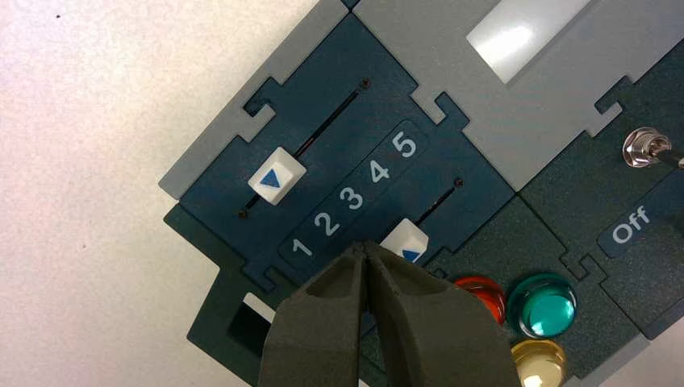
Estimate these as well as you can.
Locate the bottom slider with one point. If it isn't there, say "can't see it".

(x=406, y=243)

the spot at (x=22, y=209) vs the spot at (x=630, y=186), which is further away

The spot at (x=22, y=209)

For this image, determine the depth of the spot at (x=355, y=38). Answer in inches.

About 5.1 inches

